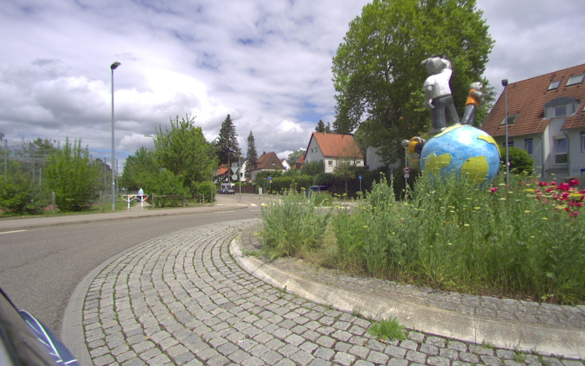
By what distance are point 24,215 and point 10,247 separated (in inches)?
337

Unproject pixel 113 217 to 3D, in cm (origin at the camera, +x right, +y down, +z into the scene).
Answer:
(-876, 166, 1499)

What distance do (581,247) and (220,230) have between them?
8745mm

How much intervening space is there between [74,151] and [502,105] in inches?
1426

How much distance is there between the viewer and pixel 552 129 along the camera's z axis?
2527cm

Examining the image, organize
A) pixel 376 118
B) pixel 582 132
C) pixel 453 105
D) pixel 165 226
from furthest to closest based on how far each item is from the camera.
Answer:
pixel 376 118 > pixel 582 132 > pixel 165 226 > pixel 453 105

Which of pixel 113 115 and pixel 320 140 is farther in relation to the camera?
pixel 320 140

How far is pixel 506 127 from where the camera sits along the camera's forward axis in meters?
19.7

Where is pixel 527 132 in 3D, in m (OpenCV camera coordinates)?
(19.56, -4.09, 25.81)

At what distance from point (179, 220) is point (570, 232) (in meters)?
14.3

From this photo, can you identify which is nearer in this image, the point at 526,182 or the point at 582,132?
the point at 526,182

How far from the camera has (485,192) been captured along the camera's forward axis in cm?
520

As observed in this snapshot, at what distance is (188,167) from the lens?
23.0 metres

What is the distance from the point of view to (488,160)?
284 inches

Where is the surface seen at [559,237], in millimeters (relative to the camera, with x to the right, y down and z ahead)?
(3017, 600, 3498)

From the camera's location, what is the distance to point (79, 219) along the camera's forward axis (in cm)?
1413

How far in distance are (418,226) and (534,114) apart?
2989 centimetres

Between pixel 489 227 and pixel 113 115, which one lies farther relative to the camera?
pixel 113 115

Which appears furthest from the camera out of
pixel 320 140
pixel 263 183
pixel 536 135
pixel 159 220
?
pixel 263 183

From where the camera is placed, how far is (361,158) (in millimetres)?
61522

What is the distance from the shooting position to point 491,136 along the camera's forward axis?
7.59 metres

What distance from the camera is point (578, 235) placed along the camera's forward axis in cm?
315

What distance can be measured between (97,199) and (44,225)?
7.51 metres
